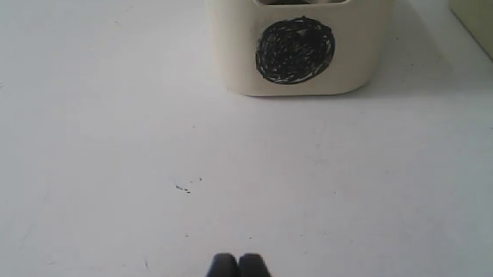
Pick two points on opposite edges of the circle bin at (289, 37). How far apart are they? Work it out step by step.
Real size ~ 14.4 cm
Edges: (213, 38), (384, 38)
Size in pixels = 384 - 213 = 171 px
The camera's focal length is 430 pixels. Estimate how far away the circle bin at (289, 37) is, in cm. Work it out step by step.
Distance = focal length * real size / size in pixels = 430 * 14.4 / 171 = 36.2 cm
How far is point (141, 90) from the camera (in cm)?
42.4
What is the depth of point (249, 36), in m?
0.350
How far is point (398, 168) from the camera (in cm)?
32.8
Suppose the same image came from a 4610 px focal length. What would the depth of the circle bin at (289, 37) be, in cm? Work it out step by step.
Distance = focal length * real size / size in pixels = 4610 * 14.4 / 171 = 388.2 cm
